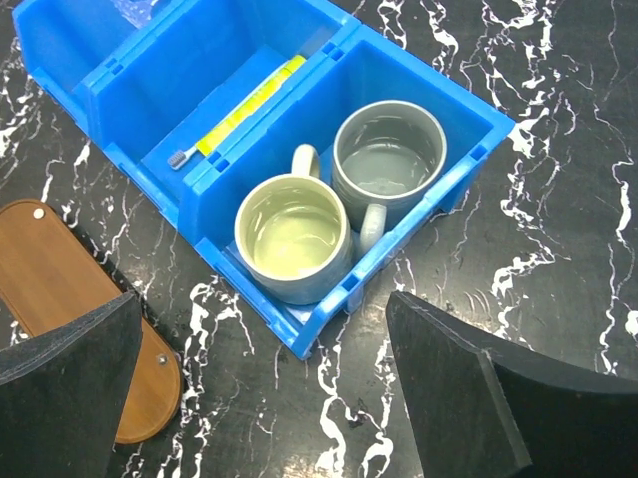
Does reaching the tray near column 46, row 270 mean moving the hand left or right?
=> My answer: left.
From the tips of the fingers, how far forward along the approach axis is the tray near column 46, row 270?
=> 19.3 cm ahead.
